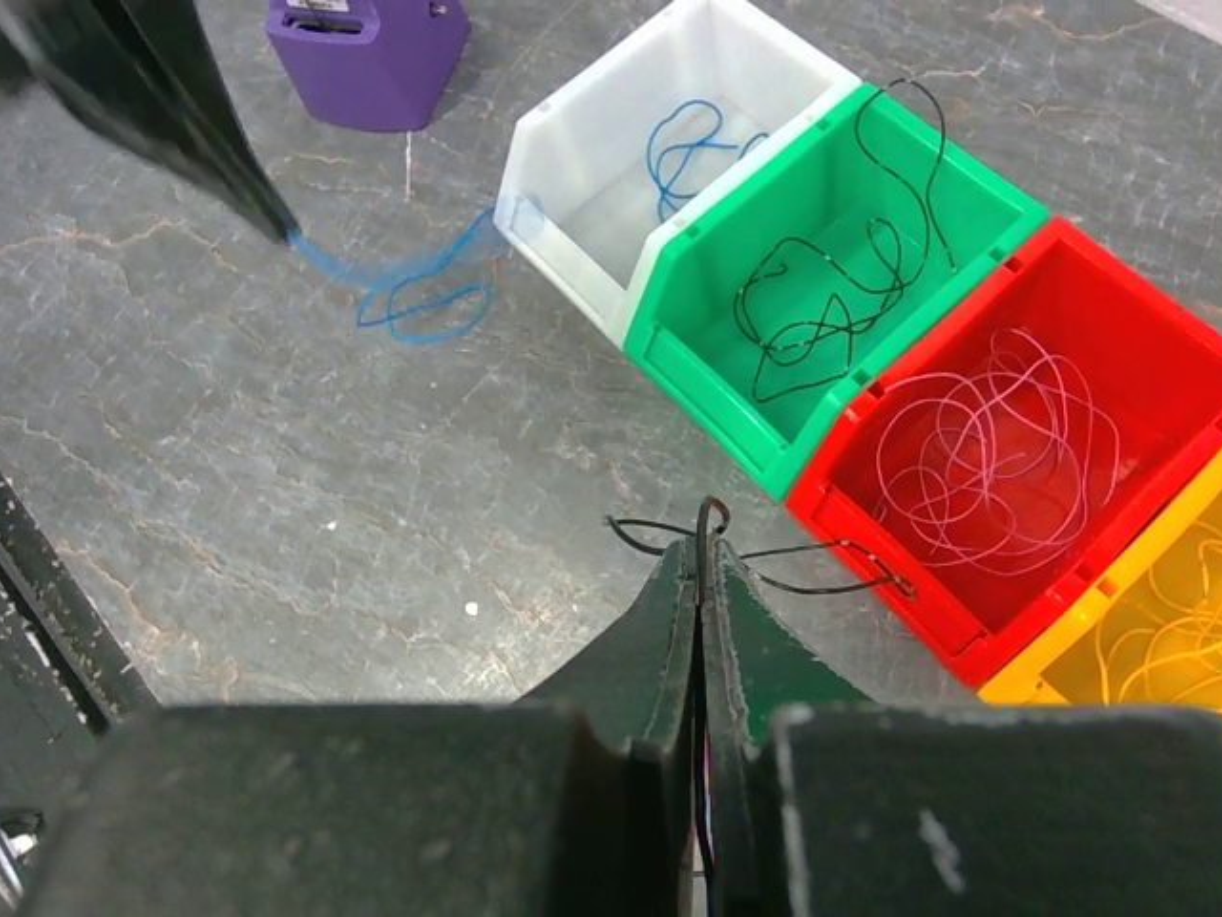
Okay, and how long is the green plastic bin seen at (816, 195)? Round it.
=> Approximately 18 cm.
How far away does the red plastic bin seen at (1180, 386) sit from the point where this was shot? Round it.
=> Approximately 37 cm.
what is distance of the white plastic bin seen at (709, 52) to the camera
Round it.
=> Approximately 49 cm.
